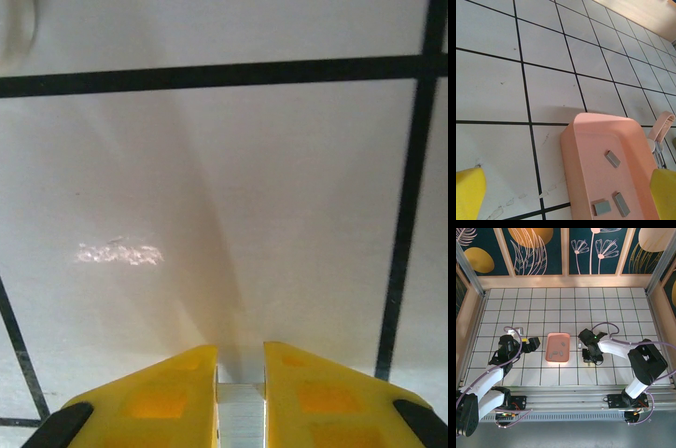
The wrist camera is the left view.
Aligning with the small grey staple strip seen at (241, 411). Lateral correction? Vertical correction? Answer in a sentence.
The horizontal and vertical correction to target the small grey staple strip seen at (241, 411) is 0.000m to the right and 0.019m down.
